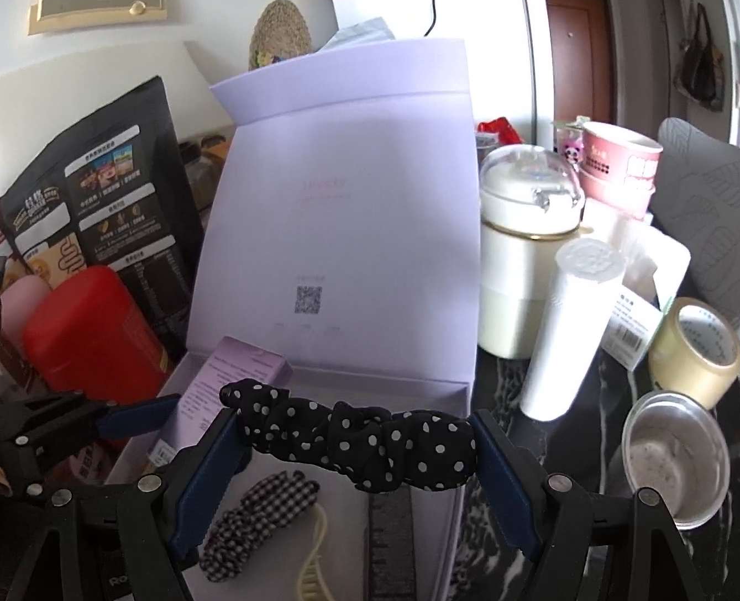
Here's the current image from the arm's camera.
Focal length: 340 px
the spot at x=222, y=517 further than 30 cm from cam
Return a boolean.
false
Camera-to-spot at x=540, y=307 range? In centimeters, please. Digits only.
21.7
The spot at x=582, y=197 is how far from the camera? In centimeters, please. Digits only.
19.6
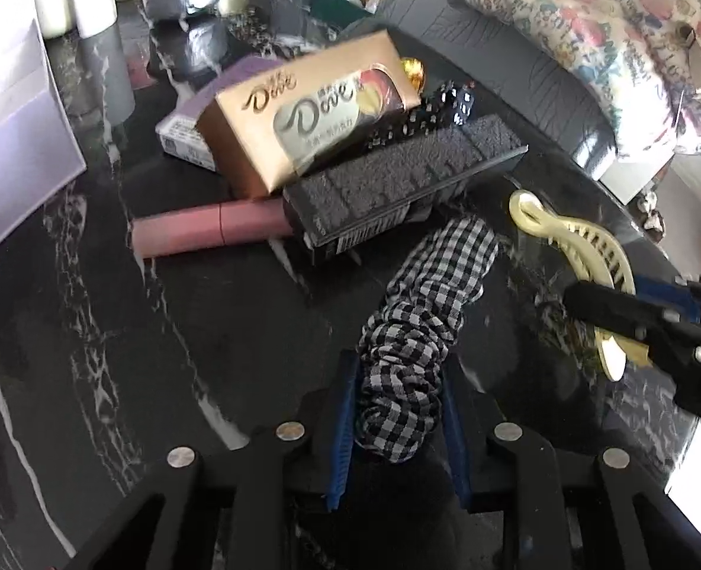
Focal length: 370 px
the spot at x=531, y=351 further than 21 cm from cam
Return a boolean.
false
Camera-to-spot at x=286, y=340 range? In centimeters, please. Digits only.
13.4
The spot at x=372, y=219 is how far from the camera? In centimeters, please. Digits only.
12.7
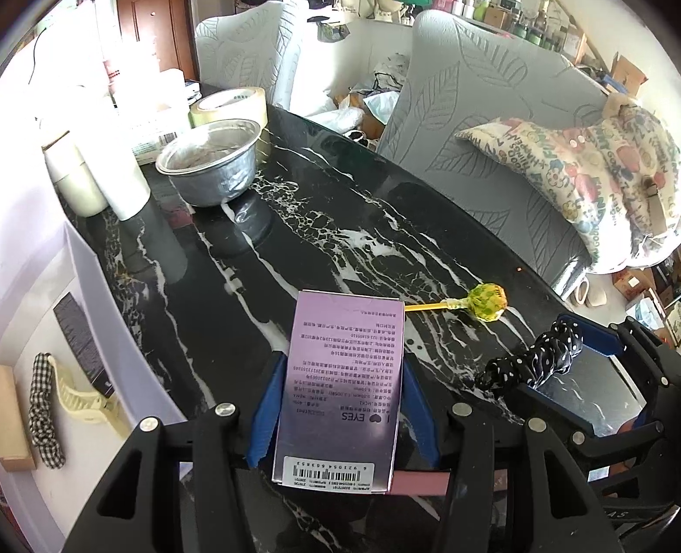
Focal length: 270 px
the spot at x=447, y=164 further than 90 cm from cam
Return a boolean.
false
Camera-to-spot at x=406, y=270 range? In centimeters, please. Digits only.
19.2
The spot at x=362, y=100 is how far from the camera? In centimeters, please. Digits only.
145.1
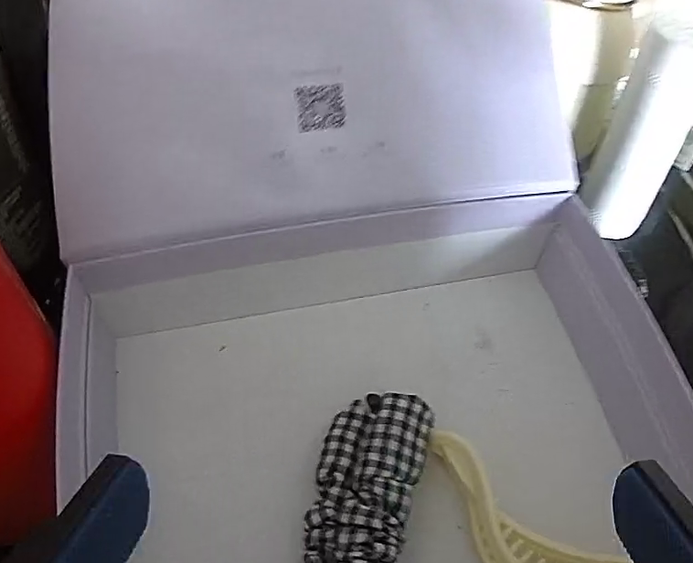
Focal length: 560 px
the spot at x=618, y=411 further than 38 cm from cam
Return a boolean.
false
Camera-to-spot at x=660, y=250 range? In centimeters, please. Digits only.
29.8
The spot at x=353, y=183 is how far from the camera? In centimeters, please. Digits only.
21.9
